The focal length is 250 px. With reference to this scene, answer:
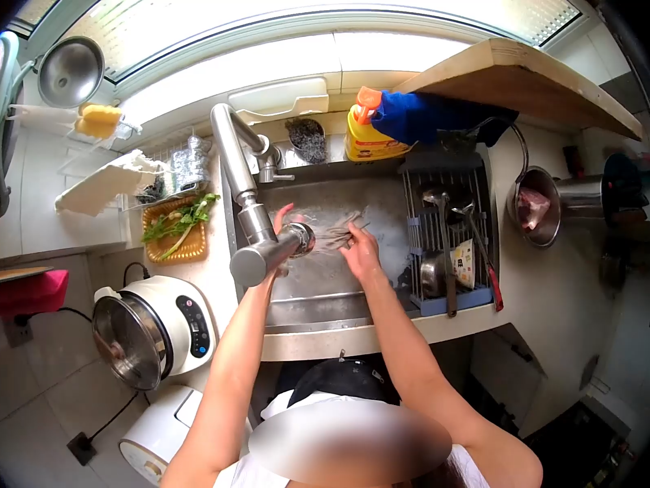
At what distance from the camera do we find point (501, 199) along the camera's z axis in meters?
0.529

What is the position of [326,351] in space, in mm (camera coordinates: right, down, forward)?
(6, 250, 545)

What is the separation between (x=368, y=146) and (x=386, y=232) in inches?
14.80

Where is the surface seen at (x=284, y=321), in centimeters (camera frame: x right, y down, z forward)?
(-12.6, 24.0, 74.4)

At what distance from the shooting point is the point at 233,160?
22.0 cm

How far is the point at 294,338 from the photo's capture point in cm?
56.6

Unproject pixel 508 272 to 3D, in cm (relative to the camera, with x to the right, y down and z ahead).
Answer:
(50.1, 7.0, 54.3)

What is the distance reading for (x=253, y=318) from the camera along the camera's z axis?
0.409m

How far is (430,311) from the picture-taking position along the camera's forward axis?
0.556 meters

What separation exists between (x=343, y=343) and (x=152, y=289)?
48.4cm

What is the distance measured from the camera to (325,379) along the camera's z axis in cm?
47.6

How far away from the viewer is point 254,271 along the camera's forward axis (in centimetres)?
16.2

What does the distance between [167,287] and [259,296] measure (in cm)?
27.7

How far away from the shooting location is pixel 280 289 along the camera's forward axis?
0.775 meters

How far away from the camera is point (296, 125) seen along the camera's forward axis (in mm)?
471
